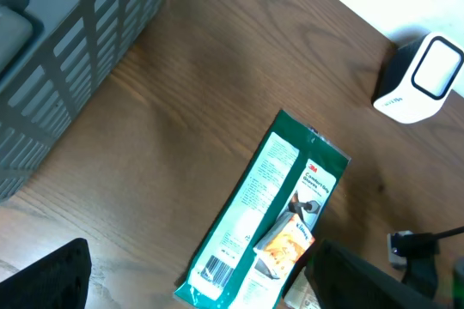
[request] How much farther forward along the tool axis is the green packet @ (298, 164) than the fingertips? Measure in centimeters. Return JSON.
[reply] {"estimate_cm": 29.7}
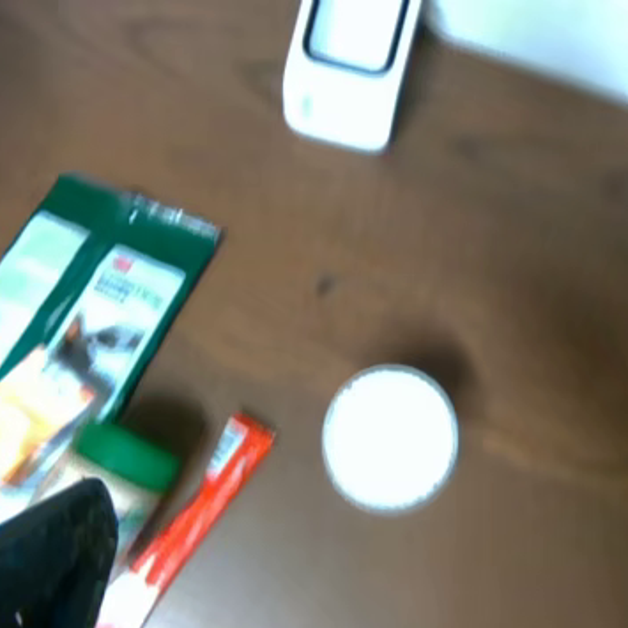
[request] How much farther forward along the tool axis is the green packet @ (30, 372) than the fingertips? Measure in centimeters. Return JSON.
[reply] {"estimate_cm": 25.1}
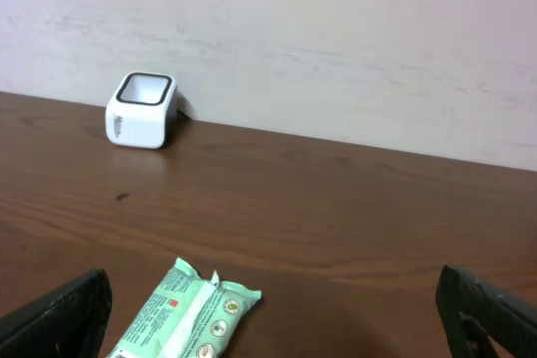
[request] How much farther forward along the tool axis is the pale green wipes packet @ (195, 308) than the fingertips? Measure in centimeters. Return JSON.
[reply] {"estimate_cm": 10.4}
